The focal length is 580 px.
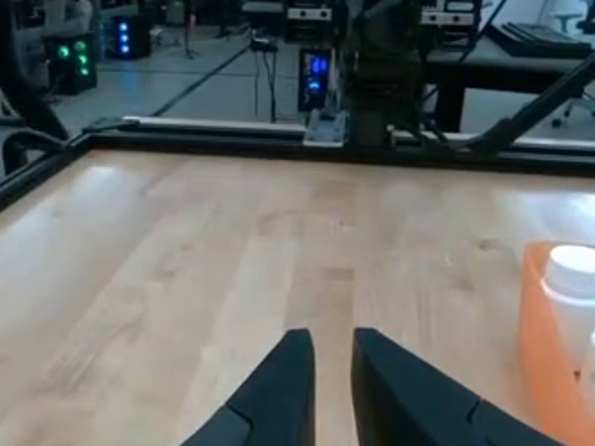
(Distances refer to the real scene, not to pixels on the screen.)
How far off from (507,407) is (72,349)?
0.263 m

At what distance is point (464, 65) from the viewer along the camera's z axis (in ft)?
3.763

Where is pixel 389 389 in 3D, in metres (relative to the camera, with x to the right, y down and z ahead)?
(0.013, 0.023, 0.080)

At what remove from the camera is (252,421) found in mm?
68

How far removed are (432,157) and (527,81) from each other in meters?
0.485

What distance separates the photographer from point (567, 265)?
0.338 meters

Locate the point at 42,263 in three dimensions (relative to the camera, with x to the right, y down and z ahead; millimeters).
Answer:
(-206, 33, 459)

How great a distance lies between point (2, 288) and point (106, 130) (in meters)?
0.386

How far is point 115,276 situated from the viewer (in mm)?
446

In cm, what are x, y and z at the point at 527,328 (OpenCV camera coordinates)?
(14.0, 6.5, 35.9)

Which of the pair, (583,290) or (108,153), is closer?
(583,290)

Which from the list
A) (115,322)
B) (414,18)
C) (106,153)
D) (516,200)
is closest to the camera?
(115,322)

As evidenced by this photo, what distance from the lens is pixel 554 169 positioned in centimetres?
71.5

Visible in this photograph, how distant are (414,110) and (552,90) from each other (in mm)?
158

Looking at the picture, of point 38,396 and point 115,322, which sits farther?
point 115,322

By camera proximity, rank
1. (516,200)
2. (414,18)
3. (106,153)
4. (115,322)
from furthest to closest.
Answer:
1. (106,153)
2. (516,200)
3. (414,18)
4. (115,322)

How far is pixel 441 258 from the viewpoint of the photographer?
49.8 cm

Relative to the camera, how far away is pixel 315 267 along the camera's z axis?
474mm

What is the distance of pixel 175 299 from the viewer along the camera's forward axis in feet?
1.378

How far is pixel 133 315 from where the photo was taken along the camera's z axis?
397 millimetres

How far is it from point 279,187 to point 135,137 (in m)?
0.227

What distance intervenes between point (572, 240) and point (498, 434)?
0.531 metres
